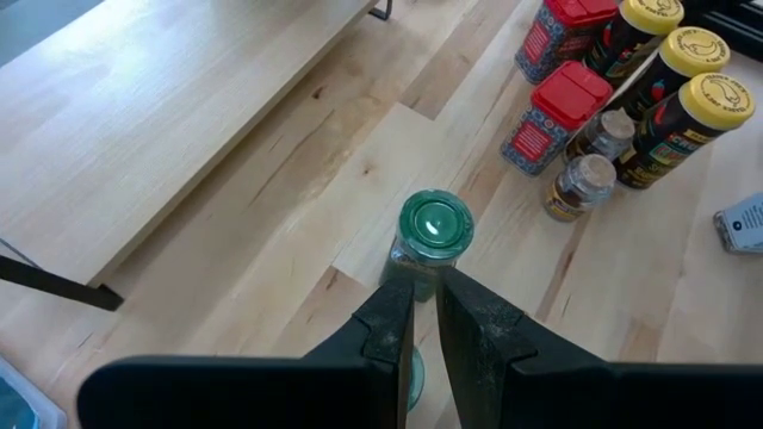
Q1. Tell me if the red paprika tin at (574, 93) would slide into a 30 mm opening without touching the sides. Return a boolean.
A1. False

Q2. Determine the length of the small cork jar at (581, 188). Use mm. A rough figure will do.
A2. 65

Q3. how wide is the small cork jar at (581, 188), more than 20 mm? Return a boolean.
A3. True

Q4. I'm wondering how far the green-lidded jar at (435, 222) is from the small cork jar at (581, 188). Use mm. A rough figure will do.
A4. 162

